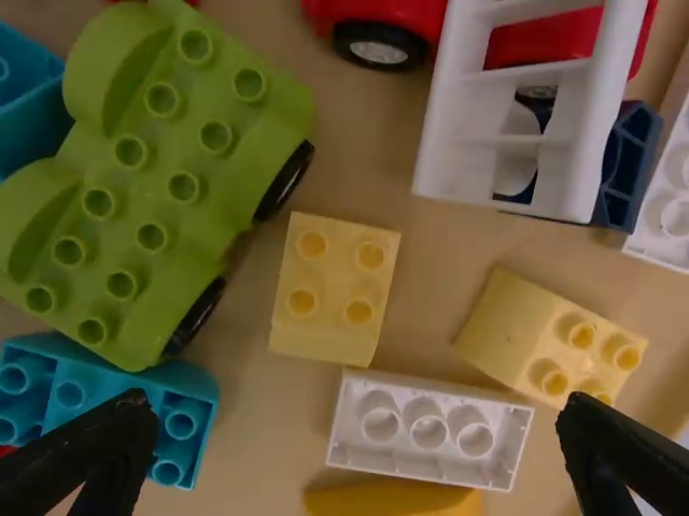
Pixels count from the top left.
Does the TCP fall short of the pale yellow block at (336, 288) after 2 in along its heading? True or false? false
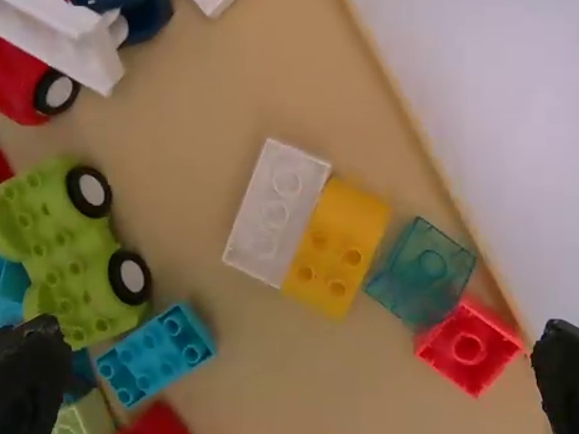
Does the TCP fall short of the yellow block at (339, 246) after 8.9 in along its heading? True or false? false
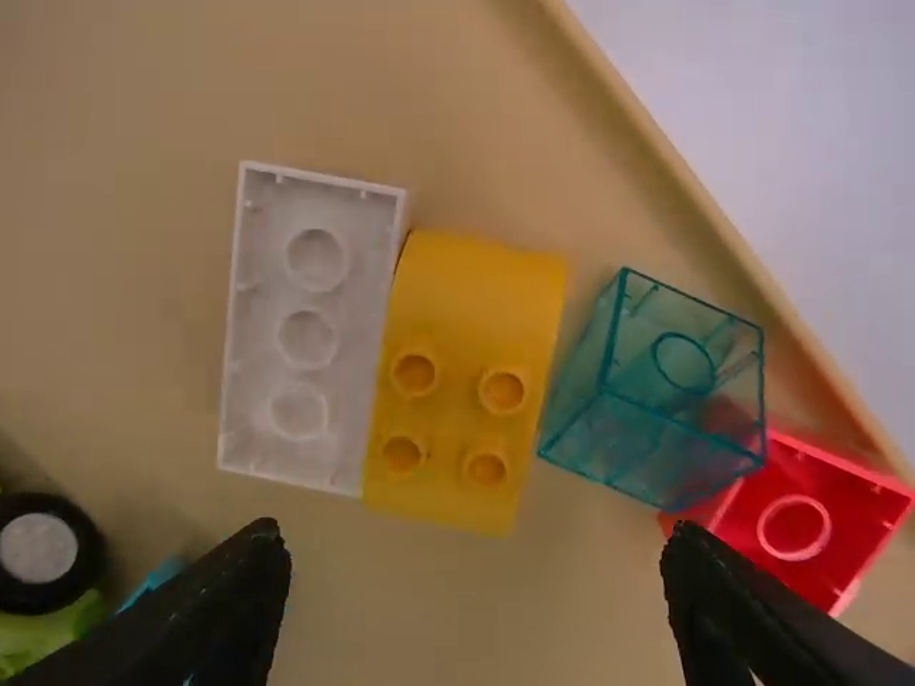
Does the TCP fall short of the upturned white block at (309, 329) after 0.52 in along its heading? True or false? true
